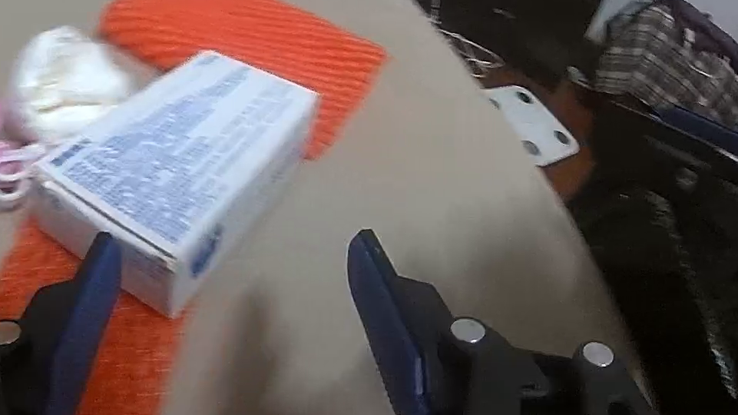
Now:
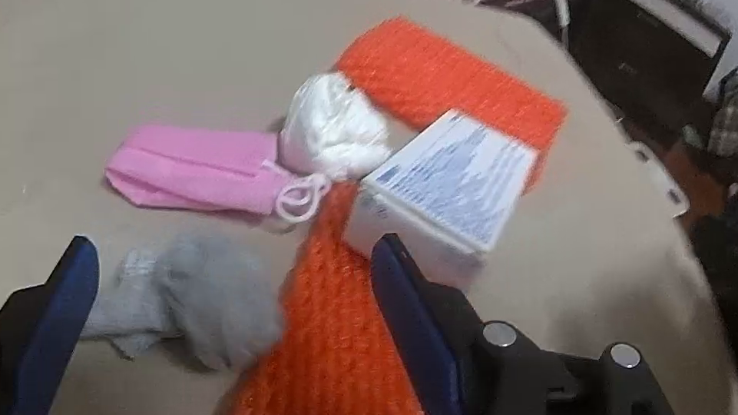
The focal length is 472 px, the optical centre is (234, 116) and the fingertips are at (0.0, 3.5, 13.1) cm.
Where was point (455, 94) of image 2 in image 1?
[239, 41]
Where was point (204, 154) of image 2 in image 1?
out of view
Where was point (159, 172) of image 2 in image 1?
out of view
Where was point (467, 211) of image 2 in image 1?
[166, 193]
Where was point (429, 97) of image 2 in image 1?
[204, 46]
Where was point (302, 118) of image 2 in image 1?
[13, 81]
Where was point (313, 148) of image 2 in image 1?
[24, 114]
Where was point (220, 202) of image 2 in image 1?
out of view
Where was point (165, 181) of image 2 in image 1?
out of view
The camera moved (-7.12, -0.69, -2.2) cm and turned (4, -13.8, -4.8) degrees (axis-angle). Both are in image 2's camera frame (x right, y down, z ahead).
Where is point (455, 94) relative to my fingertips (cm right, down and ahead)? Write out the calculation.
In image 1: (239, 41)
Lens distortion: too large to triangulate
Estimated depth ≈ 26.4 cm
Right of the camera ≈ 13.4 cm
Down from the camera ≈ -1.3 cm
From the fingertips = (right, down, depth) - fingertips = (13.4, -1.3, 26.4) - (0.0, 3.5, 13.1) = (13.4, -4.8, 13.3) cm
Would closing now pinch that exact spot? no
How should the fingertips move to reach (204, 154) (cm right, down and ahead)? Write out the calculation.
In image 1: out of view, so can't triangulate
Estimated depth ≈ 21.0 cm
Right of the camera = (x - centre x) * depth / focal length = (204 - 234) * 21.0 / 472 = -1.3 cm
Down from the camera = (y - centre y) * depth / focal length = (154 - 116) * 21.0 / 472 = 1.7 cm
From the fingertips = (right, down, depth) - fingertips = (-1.3, 1.7, 21.0) - (0.0, 3.5, 13.1) = (-1.3, -1.8, 7.9) cm
Would closing now pinch that exact spot? no
